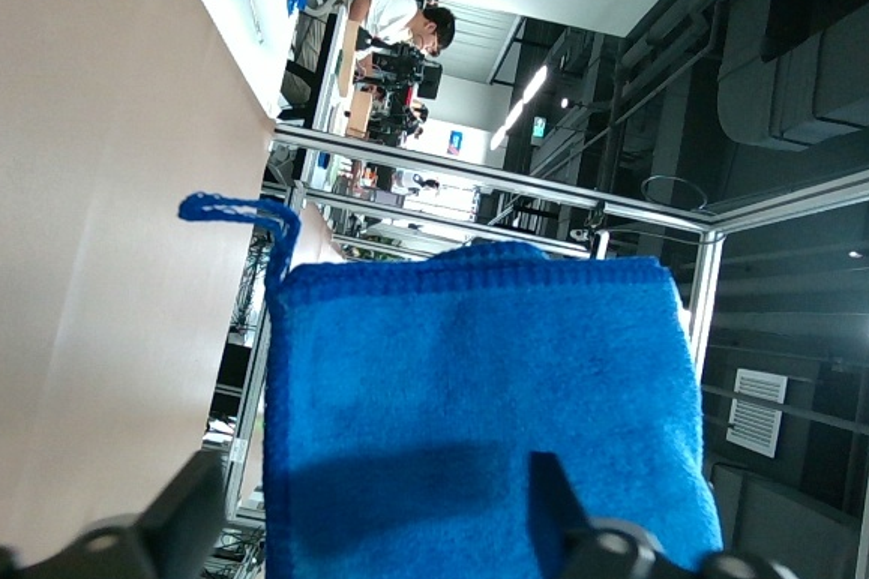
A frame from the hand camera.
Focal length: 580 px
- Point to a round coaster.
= round coaster not visible
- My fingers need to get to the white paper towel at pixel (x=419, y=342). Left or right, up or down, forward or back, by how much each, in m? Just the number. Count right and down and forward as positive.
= white paper towel not found
